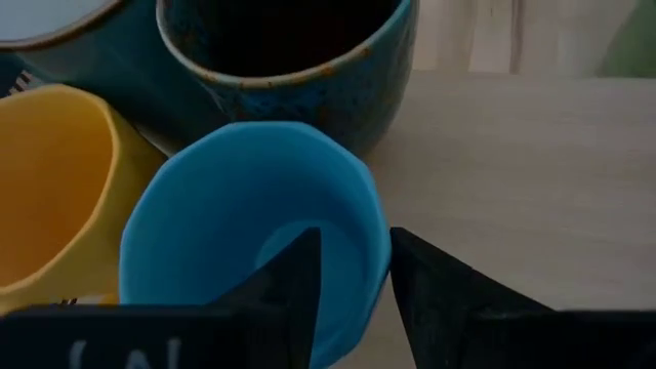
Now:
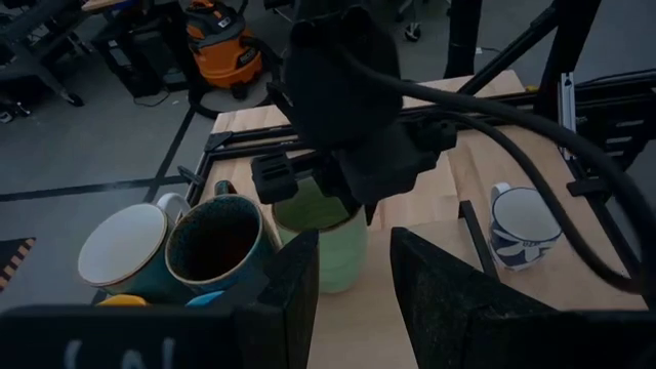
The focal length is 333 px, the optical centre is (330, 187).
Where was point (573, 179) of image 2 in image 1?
out of view
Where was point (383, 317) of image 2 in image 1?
[575, 240]
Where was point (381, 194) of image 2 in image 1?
moved
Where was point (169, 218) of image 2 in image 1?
out of view
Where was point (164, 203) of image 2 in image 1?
out of view
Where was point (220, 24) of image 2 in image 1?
out of view
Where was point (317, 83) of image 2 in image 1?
moved
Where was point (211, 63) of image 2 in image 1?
out of view
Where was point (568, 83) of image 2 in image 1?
out of view
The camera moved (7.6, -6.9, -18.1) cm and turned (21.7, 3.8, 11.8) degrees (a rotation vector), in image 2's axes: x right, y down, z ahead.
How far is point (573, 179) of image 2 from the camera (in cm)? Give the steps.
Match in image 1: out of view, so can't triangulate
Estimated depth ~ 57.0 cm
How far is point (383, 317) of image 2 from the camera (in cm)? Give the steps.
Match in image 1: (575, 240)
Lens distortion: small
With the camera's turn undone = (575, 240) rotated by (-21.7, -3.8, -11.8) degrees = (586, 321)
Shift in x = 586 - 383 = 203 px
Pixels from centre = 586 - 330 = 256 px
Depth = (focal length * move right - pixels from centre * move ahead) / shift = (333 * 7.6 - 256 * (-18.1)) / 203 = (2530.8 - (-4633.6)) / 203 = 7164.4 / 203 = 35.3 cm
